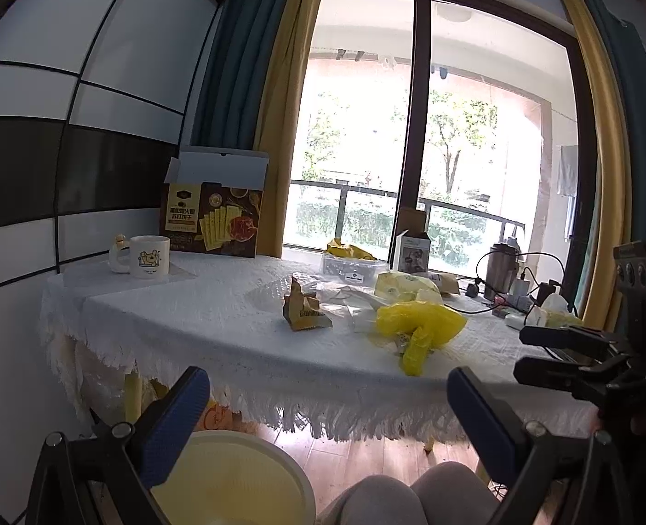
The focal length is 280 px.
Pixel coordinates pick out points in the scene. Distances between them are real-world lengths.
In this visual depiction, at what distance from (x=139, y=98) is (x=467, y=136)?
251.3cm

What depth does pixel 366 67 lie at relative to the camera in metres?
1.90

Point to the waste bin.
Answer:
[239,502]

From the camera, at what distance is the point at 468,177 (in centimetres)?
228.4

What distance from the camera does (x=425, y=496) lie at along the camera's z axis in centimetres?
30.0

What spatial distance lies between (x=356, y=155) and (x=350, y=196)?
39.5 cm

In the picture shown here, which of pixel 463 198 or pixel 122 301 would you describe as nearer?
pixel 122 301

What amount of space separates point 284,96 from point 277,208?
39.9cm

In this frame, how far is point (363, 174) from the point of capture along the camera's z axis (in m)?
2.49

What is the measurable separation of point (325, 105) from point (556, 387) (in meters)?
2.76

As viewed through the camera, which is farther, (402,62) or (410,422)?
(402,62)

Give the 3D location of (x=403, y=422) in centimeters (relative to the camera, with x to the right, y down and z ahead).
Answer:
(10.7, 21.0, 32.1)

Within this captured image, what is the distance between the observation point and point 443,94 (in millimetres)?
2084

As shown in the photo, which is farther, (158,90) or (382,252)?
(382,252)

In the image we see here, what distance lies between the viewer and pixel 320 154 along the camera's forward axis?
253.2cm

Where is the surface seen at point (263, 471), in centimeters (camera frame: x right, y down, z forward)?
(-8.4, 28.8, 30.7)

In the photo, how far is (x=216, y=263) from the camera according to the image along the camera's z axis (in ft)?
2.44

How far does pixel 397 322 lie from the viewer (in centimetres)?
37.9
